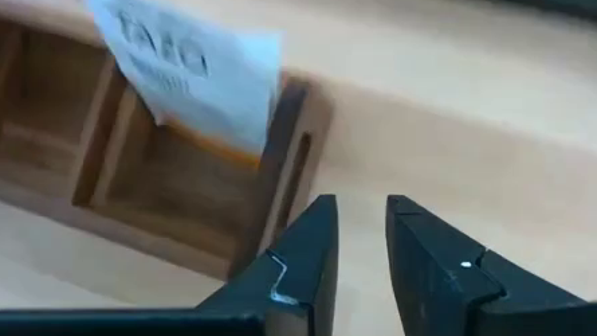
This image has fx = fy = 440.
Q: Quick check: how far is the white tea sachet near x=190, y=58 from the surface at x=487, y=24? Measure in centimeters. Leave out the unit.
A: 13.4
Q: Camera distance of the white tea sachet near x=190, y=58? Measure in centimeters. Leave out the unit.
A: 13.6
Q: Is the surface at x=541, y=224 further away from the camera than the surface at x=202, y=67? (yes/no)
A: Yes
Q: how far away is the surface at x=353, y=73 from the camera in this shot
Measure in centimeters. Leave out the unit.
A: 20.2
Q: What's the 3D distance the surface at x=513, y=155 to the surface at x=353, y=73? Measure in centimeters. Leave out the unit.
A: 8.1
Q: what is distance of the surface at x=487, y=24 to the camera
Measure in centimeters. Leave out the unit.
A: 18.9
